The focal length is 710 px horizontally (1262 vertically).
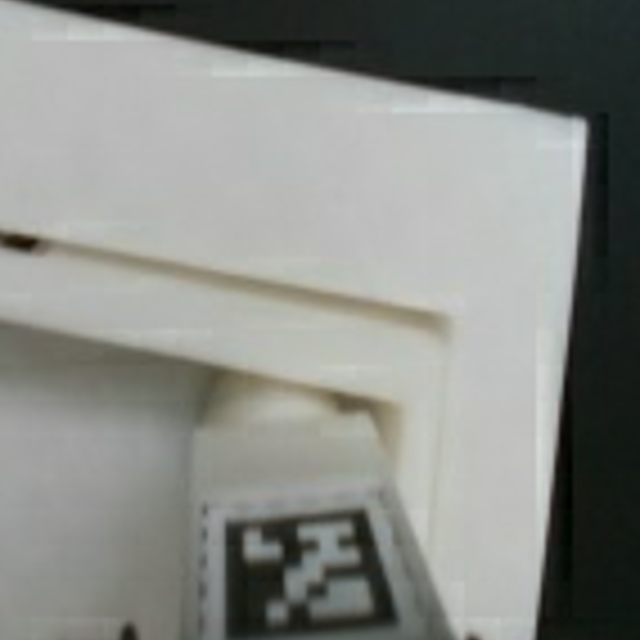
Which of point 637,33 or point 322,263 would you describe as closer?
point 322,263

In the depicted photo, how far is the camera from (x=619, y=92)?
152 millimetres

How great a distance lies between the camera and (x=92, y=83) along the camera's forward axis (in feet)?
0.361

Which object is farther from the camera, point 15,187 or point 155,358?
point 155,358

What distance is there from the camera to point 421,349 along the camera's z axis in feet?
0.404

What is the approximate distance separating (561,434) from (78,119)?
10.8cm

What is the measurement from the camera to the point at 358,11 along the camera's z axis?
143 millimetres

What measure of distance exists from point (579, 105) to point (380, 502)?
0.278ft

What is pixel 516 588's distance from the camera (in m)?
0.130

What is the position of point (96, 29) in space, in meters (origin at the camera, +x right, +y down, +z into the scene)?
(-0.035, -0.026, 0.109)

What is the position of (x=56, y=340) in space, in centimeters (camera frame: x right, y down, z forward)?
(-5.3, 0.2, 14.0)

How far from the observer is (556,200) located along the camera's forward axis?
123mm

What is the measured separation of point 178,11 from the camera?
0.455 ft

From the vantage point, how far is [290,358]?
12.0 centimetres

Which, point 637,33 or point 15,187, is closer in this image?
point 15,187

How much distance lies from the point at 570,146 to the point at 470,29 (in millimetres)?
31

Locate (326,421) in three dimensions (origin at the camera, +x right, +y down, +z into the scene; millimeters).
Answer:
(1, 10, 124)

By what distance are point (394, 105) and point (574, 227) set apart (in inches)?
1.30

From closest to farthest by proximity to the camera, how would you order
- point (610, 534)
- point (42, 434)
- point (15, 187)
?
point (15, 187) < point (42, 434) < point (610, 534)

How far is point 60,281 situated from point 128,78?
2.2 cm

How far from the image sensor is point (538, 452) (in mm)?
128

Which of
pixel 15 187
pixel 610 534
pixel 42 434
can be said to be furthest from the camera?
pixel 610 534

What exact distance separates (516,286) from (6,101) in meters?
0.085
